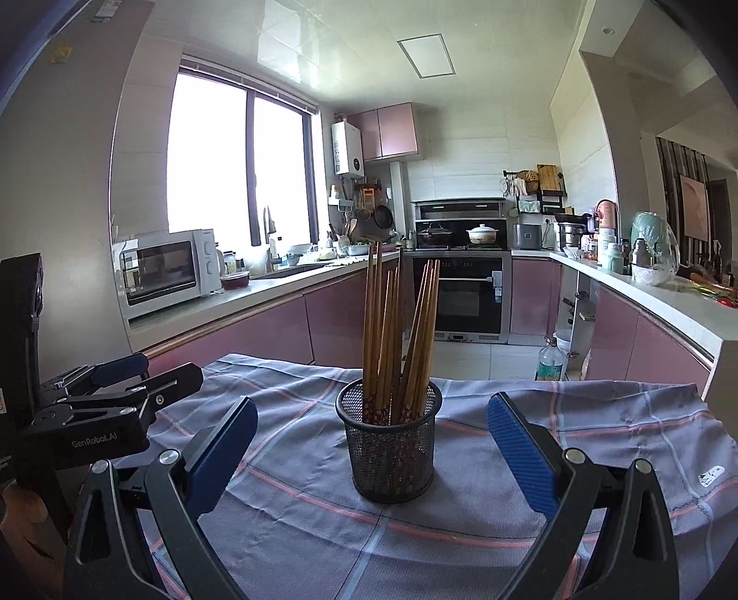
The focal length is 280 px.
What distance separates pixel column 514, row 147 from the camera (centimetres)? 212.5
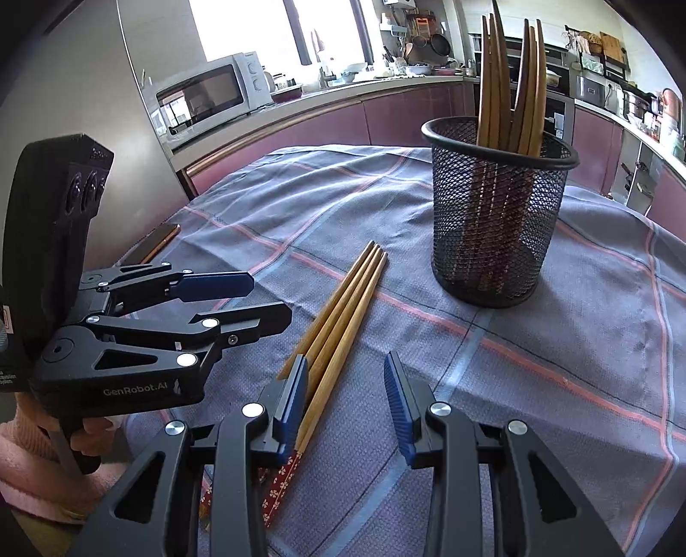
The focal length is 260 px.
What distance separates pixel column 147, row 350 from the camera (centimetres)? 7.4
